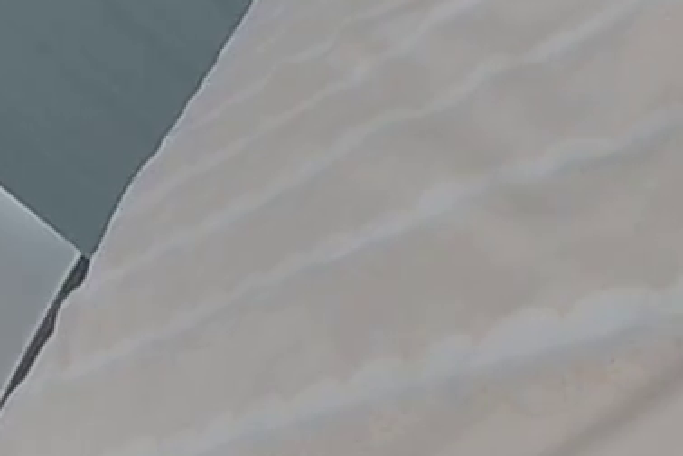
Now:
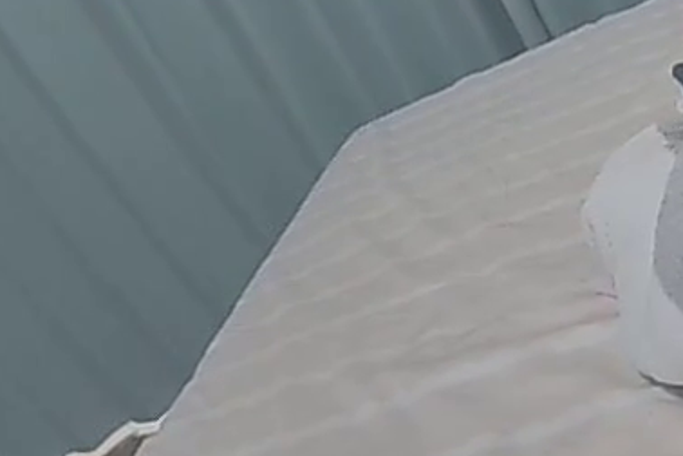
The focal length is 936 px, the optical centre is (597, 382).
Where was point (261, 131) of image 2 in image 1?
out of view
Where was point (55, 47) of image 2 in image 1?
out of view
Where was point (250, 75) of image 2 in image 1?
out of view
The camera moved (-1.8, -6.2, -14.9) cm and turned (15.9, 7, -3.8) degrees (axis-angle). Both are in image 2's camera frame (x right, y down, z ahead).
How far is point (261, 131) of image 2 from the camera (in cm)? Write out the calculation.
In image 1: out of view, so can't triangulate
Depth by eye ~ 165.0 cm
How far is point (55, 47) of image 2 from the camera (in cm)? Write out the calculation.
In image 1: out of view, so can't triangulate
Depth by eye ~ 153.8 cm
